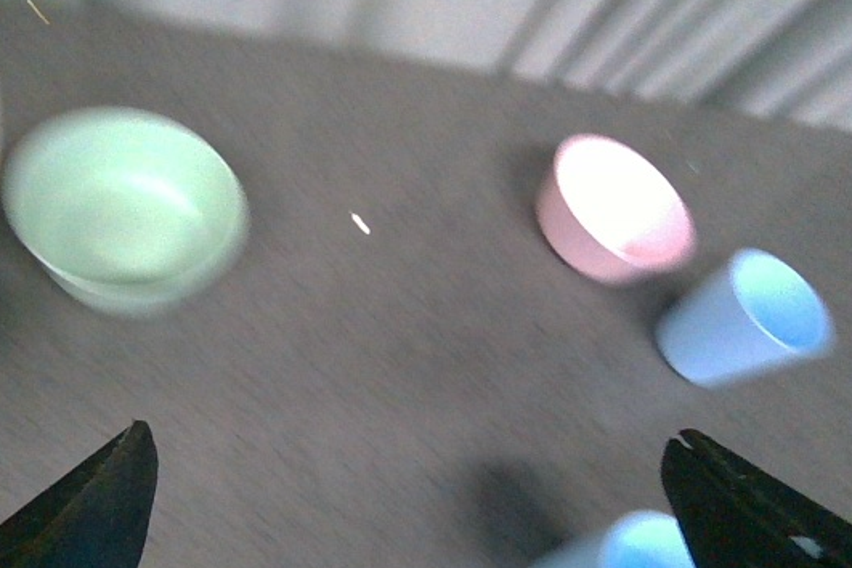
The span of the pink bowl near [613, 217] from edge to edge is 11.7 centimeters.
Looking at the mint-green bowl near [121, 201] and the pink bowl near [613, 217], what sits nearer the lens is the mint-green bowl.
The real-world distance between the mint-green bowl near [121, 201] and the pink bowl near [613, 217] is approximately 38.8 centimeters.
